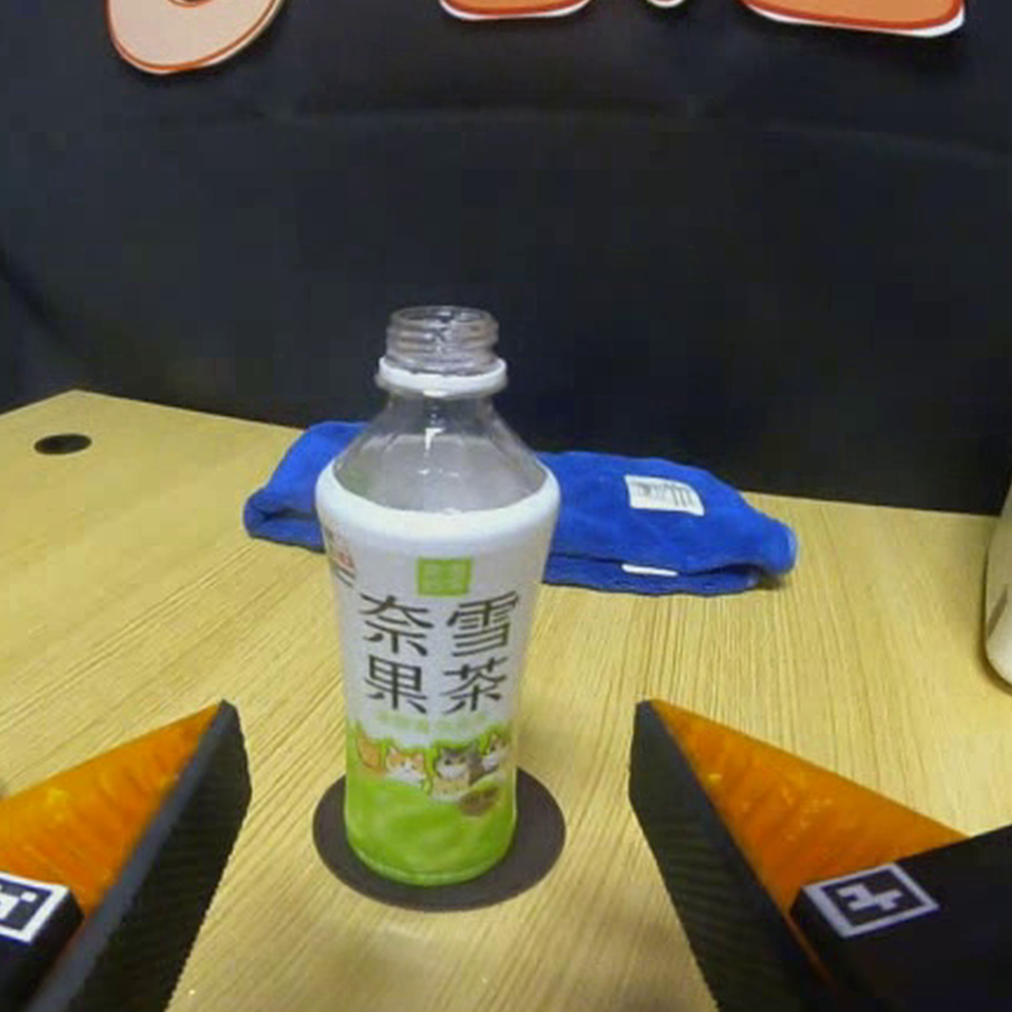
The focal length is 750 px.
### How much jaw opening does the bottle at pixel (438, 490) require?
A: 4.5 centimetres
B: 8.9 centimetres
C: 17.8 centimetres
D: 35.3 centimetres
A: 4.5 centimetres

### Depth estimate for the dark round coaster at pixel (533, 850), please.
A: 20.5 centimetres
B: 13.6 centimetres
A: 20.5 centimetres

### Distance of the towel at pixel (660, 533) from the lens?
A: 18.8 centimetres
B: 38.0 centimetres
B: 38.0 centimetres

